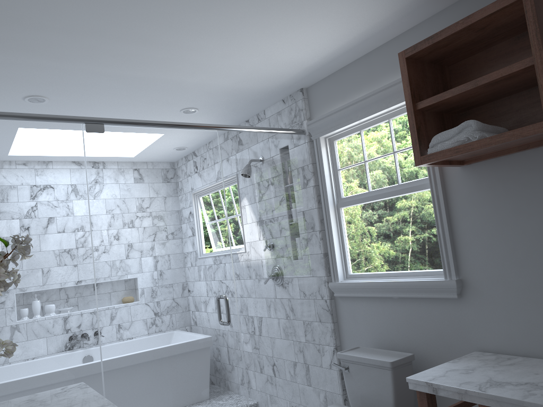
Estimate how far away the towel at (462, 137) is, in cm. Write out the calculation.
Edges: (427, 153), (507, 130)
Actual size: about 38.8 cm
Size in the image = sqrt((507 - 427)^2 + (153 - 130)^2) = 83 px
Focal length: about 470 px
Distance = focal length * actual size / size in the image = 470 * 38.8 / 83 = 219.7 cm
